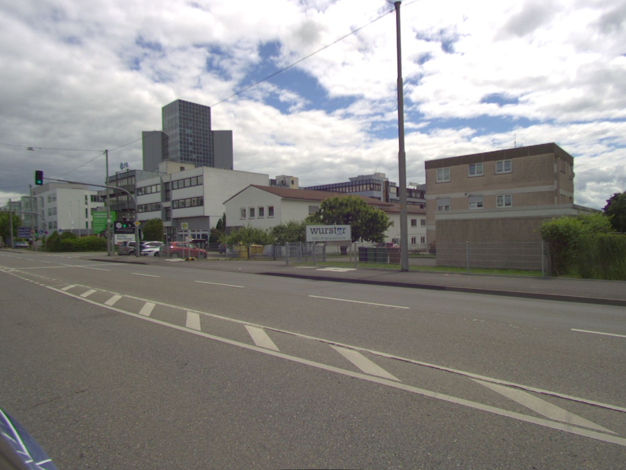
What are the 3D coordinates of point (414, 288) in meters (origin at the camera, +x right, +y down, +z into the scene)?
(3.08, 1.57, 11.76)

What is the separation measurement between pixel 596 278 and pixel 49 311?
14875 millimetres

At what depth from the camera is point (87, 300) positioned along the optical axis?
985 centimetres

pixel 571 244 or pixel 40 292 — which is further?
pixel 571 244

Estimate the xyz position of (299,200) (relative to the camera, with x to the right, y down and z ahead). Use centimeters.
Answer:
(-154, -399, 4674)

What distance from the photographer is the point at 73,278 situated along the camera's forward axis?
17.0 m

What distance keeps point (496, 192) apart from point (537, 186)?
3.20 metres

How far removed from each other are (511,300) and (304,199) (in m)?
39.5

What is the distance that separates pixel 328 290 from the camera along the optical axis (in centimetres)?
1177

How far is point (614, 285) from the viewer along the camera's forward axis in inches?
393

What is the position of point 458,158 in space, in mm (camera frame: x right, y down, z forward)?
(13495, -6867, 35914)

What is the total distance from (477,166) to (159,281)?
29677 millimetres

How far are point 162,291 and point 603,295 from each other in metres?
11.6

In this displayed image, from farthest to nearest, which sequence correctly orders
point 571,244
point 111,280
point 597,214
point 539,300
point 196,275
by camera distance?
1. point 597,214
2. point 196,275
3. point 111,280
4. point 571,244
5. point 539,300

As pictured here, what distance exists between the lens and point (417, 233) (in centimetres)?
6730

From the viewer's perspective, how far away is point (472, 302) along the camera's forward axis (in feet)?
29.2

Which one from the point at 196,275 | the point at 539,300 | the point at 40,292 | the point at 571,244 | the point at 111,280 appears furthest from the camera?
the point at 196,275

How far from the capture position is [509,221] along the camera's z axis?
17793 mm

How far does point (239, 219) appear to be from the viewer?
50.4 meters

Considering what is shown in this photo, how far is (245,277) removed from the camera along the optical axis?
16.4 metres

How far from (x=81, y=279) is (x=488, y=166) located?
104 feet

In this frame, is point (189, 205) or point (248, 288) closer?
point (248, 288)

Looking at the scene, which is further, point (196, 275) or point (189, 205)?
point (189, 205)
